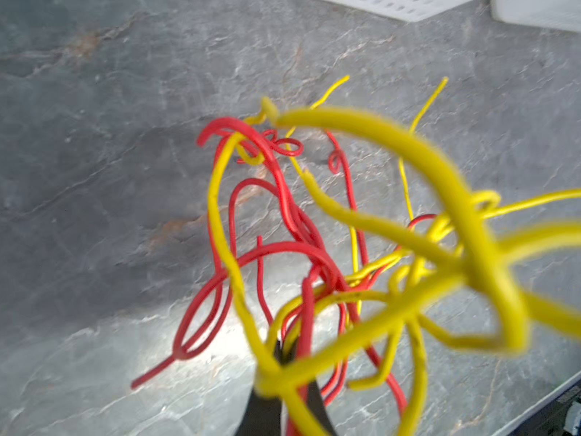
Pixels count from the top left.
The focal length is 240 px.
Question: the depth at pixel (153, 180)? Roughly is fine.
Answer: about 0.14 meters

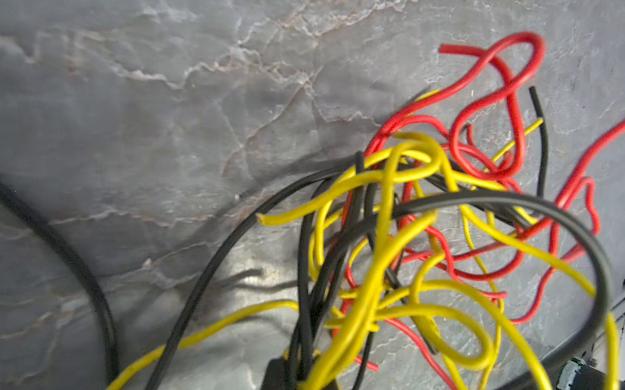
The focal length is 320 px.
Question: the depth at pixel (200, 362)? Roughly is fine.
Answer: about 0.11 meters

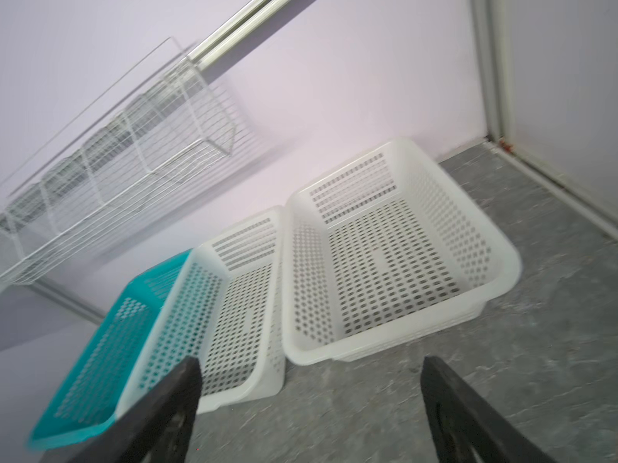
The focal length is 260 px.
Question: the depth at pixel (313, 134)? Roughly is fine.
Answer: about 0.54 meters

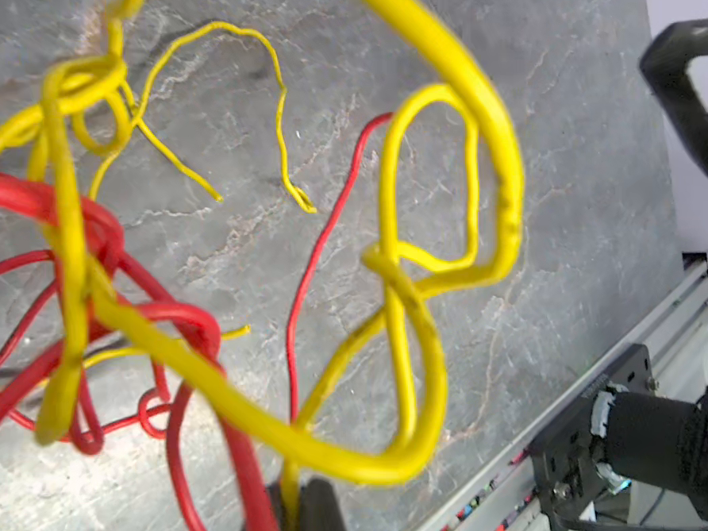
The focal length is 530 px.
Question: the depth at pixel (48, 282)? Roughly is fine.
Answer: about 0.18 meters

